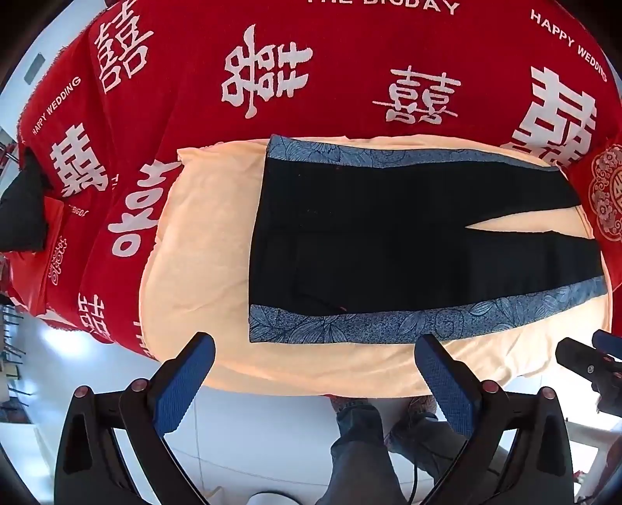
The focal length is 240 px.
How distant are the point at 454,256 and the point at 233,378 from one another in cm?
40.3

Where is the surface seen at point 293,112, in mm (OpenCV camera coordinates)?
(-42, -321, 433)

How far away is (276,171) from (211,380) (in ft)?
1.262

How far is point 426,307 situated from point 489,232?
0.623 feet

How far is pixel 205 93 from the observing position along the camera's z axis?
0.383 m

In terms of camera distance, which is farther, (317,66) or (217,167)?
(217,167)

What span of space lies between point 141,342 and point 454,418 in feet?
1.720

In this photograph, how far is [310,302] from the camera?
1.092 ft

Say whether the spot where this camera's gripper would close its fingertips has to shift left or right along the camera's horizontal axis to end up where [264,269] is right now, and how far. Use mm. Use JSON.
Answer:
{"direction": "left", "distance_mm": 70}

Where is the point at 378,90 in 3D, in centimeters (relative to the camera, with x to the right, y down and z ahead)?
(13.1, -35.3, 38.2)

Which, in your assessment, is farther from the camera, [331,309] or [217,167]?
[217,167]

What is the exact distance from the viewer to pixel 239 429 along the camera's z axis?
2.300 feet

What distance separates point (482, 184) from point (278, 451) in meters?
0.996

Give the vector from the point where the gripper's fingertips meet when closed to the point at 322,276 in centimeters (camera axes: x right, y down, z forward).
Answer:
(1.3, -1.8, 21.2)

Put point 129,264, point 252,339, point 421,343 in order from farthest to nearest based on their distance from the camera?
point 129,264
point 252,339
point 421,343

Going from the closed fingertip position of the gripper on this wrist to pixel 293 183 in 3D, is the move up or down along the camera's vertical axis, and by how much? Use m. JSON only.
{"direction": "up", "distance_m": 0.175}

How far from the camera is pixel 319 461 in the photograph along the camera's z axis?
63.8 cm

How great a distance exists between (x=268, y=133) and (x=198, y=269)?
1.091 feet

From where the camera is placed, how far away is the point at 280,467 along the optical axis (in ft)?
2.104

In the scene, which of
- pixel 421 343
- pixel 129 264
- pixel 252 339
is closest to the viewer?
pixel 421 343

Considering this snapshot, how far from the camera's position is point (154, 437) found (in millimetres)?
45

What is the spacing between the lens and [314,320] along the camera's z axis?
32.4 cm

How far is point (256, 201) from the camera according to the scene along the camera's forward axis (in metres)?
0.426

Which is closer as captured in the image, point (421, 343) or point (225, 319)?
point (421, 343)

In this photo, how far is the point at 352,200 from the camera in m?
0.398

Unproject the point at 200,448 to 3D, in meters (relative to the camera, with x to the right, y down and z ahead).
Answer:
(-0.460, 0.750, 0.682)

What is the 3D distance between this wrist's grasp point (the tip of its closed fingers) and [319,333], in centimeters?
19.4
